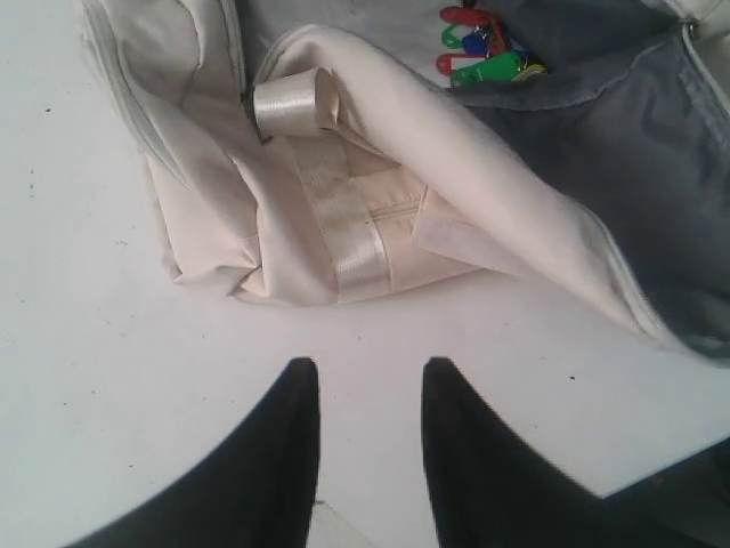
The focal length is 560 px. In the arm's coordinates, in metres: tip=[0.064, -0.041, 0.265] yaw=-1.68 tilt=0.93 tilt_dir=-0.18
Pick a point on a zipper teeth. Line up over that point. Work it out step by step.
Zipper teeth: pixel (140, 126)
Spot straight below the gripper: (321, 539)
Error right in the image ≈ -0.115 m
Error up in the image ≈ 0.190 m
Image right, in the arm's axes = (cos(yaw), sin(yaw)) = (cos(-1.68), sin(-1.68)) = (-0.109, -0.994)
Image up, in the arm's axes = (-sin(yaw), cos(yaw)) = (0.994, -0.109)
Move = error right × image right + error up × image up = -0.115 × (-0.109, -0.994) + 0.190 × (0.994, -0.109) = (0.201, 0.094) m
Goal = tip + move = (0.064, -0.041) + (0.201, 0.094) = (0.265, 0.053) m
Distance to move = √(0.201² + 0.094²) = 0.222 m
Lined up to begin with (within 0.02 m)? 0.222 ≥ 0.02, so no
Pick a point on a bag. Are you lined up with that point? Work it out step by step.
Bag: pixel (321, 179)
Spot straight below the gripper: (321, 539)
Error right in the image ≈ -0.013 m
Error up in the image ≈ 0.211 m
Image right, in the arm's axes = (cos(yaw), sin(yaw)) = (cos(-1.68), sin(-1.68)) = (-0.109, -0.994)
Image up, in the arm's axes = (-sin(yaw), cos(yaw)) = (0.994, -0.109)
Move = error right × image right + error up × image up = -0.013 × (-0.109, -0.994) + 0.211 × (0.994, -0.109) = (0.211, -0.010) m
Goal = tip + move = (0.064, -0.041) + (0.211, -0.010) = (0.275, -0.051) m
Distance to move = √(0.211² + (-0.010)²) = 0.211 m
Lined up (within 0.02 m)? 0.211 ≥ 0.02, so no
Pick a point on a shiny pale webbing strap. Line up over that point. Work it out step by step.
Shiny pale webbing strap: pixel (294, 107)
Spot straight below the gripper: (321, 539)
Error right in the image ≈ -0.032 m
Error up in the image ≈ 0.217 m
Image right, in the arm's axes = (cos(yaw), sin(yaw)) = (cos(-1.68), sin(-1.68)) = (-0.109, -0.994)
Image up, in the arm's axes = (-sin(yaw), cos(yaw)) = (0.994, -0.109)
Move = error right × image right + error up × image up = -0.032 × (-0.109, -0.994) + 0.217 × (0.994, -0.109) = (0.219, 0.008) m
Goal = tip + move = (0.064, -0.041) + (0.219, 0.008) = (0.283, -0.033) m
Distance to move = √(0.219² + 0.008²) = 0.219 m
Lined up to begin with (within 0.02 m)? 0.219 ≥ 0.02, so no
